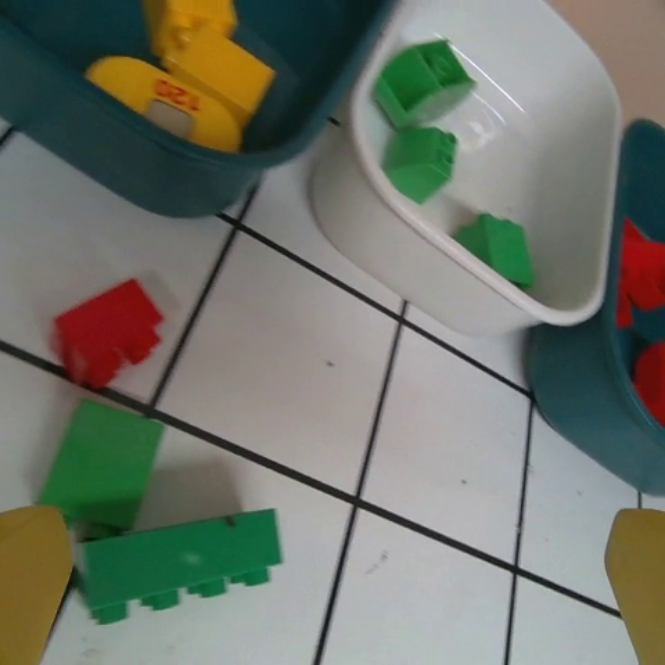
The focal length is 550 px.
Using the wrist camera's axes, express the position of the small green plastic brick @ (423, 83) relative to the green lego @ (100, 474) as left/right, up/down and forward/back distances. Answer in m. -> right: 0.130 meters / up: 0.189 meters / forward: 0.123 meters
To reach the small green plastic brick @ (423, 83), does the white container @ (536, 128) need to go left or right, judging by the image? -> left
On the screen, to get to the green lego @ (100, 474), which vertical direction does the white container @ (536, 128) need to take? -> down
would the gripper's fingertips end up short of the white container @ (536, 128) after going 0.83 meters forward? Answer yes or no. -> no
